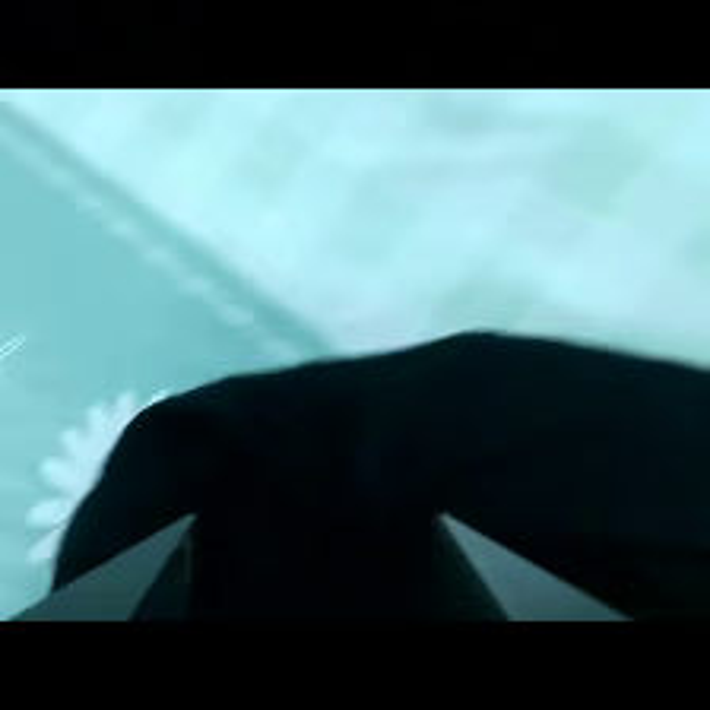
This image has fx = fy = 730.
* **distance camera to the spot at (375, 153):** 13.8 in
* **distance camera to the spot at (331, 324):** 13.6 in
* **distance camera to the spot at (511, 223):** 12.9 in
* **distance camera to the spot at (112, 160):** 15.7 in
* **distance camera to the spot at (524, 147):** 13.0 in
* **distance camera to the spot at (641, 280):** 12.2 in
